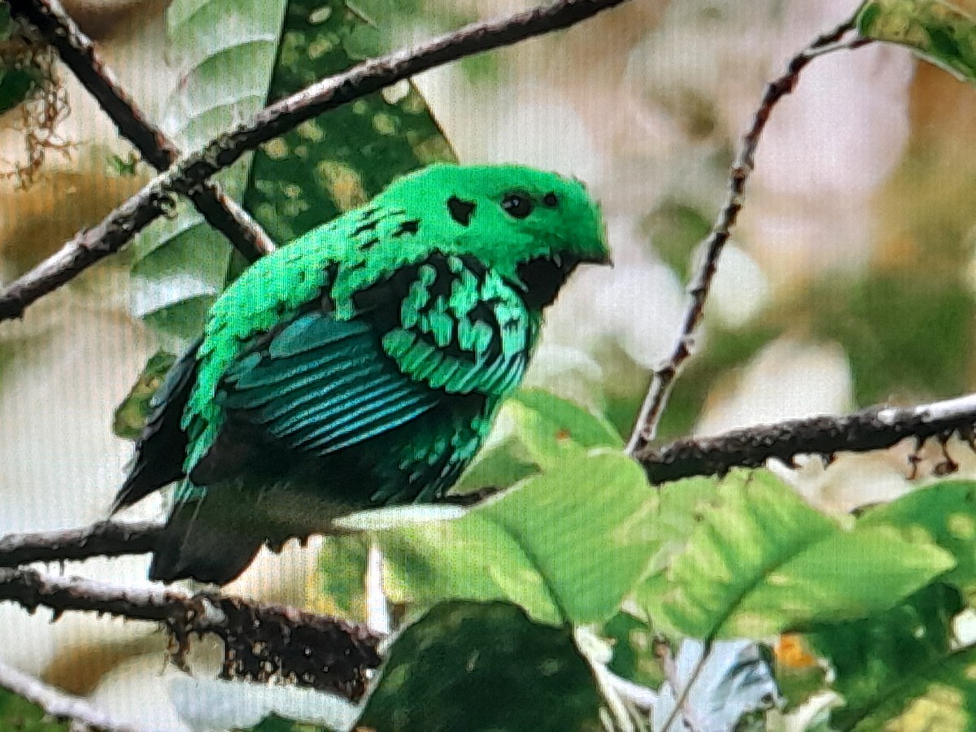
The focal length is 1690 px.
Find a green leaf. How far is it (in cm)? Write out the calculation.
Position in the image: (782, 565)
Edges: (641, 589), (948, 556)
Size in the image = √((948 − 641)² + (589 − 556)²) = 309 px
Real size ≈ 9.5 cm
Depth = focal length × real size / size in the image = 1690 × 9.5 / 309 = 52.0 cm
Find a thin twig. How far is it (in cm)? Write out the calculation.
Position in the image: (723, 234)
Edges: (629, 454), (849, 20)
Size in the image = √((849 − 629)² + (454 − 20)²) = 487 px
Real size ≈ 17.9 cm
Depth = focal length × real size / size in the image = 1690 × 17.9 / 487 = 62.1 cm
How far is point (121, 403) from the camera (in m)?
0.612
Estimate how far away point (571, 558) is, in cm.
51.7
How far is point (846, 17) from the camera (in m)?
0.623
